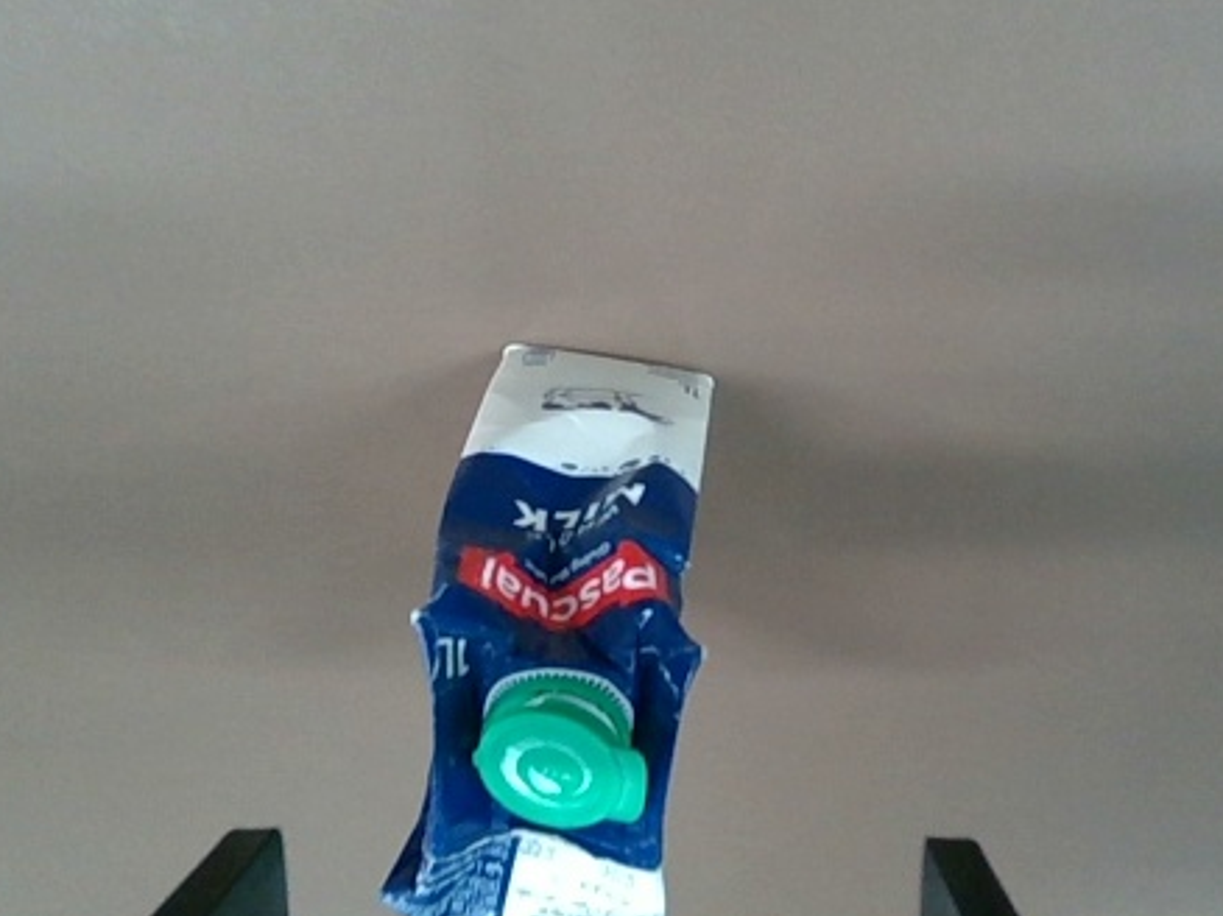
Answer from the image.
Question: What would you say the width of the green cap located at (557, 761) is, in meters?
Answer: about 0.031 meters

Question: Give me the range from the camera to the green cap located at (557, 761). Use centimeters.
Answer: about 21.1 centimeters

